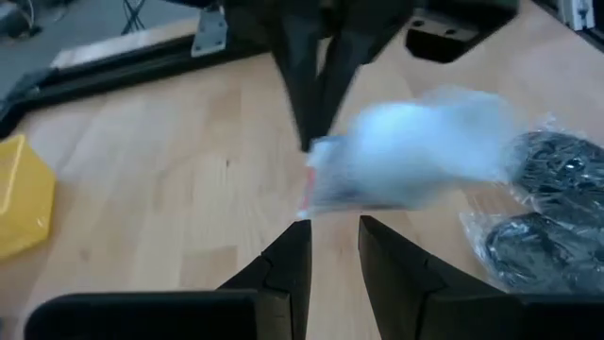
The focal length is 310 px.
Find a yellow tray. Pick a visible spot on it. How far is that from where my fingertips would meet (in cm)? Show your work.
Where the fingertips would meet: at (332, 226), depth ~ 11.0 cm
Yellow tray: at (25, 175), depth ~ 29.5 cm
Forward = object depth - fingertip depth = 29.5 - 11.0 = 18.5 cm
Right of the fingertips ~ -28.1 cm
Down from the fingertips ~ -1.7 cm
Total distance = sqrt(forward**2 + right**2 + down**2) = sqrt(18.5**2 + (-28.1)**2 + (-1.7)**2) = 33.7 cm
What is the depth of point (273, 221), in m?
0.258
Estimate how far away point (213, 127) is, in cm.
35.0
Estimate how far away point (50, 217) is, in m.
0.310
